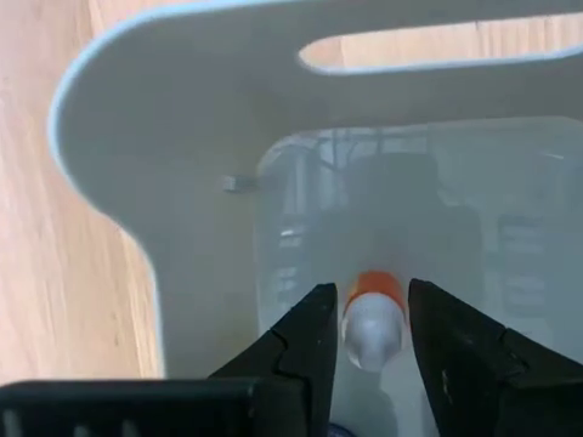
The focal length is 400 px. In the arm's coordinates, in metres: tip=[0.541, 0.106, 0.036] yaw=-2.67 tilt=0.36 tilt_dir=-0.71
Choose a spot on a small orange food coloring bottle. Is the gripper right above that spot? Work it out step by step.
Small orange food coloring bottle: at (374, 318)
Spot straight below the gripper: (370, 292)
Offset right in the picture ≈ 0.002 m
Offset up in the picture ≈ -0.004 m
Picture right, in the arm's axes = (cos(yaw), sin(yaw)) = (cos(-2.67), sin(-2.67)) = (-0.891, -0.454)
Picture up, in the arm's axes = (-sin(yaw), cos(yaw)) = (0.454, -0.891)
Move = offset right * picture right + offset up * picture up = 0.002 * (-0.891, -0.454) + (-0.004) * (0.454, -0.891) = (-0.004, 0.003) m
New position = tip + move = (0.541, 0.106) + (-0.004, 0.003) = (0.537, 0.109) m
Length of the move = sqrt((-0.004)^2 + 0.003^2) = 0.005 m
Lined up (within 0.02 m)? 0.005 < 0.02, so yes
